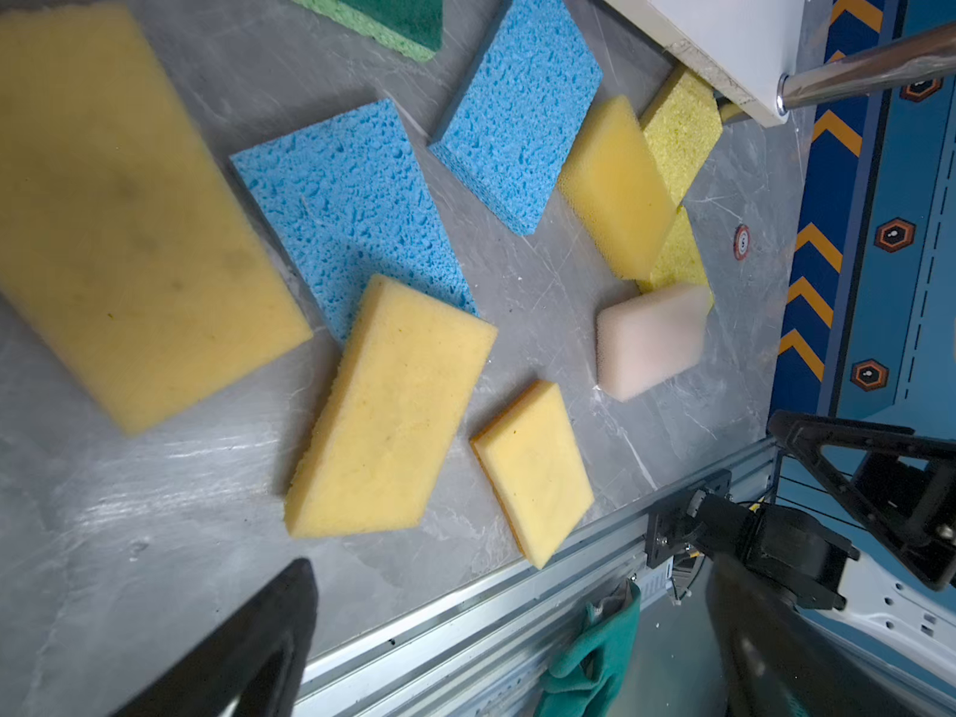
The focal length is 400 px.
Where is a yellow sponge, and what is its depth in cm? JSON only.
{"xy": [613, 187], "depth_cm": 28.3}
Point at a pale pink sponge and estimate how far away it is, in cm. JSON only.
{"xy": [649, 332], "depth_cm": 33.0}
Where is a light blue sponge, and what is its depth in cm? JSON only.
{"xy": [509, 125], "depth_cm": 23.0}
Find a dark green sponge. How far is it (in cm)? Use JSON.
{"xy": [402, 33], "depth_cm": 18.4}
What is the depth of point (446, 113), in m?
0.219
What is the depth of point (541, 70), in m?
0.239
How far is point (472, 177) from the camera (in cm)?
22.3
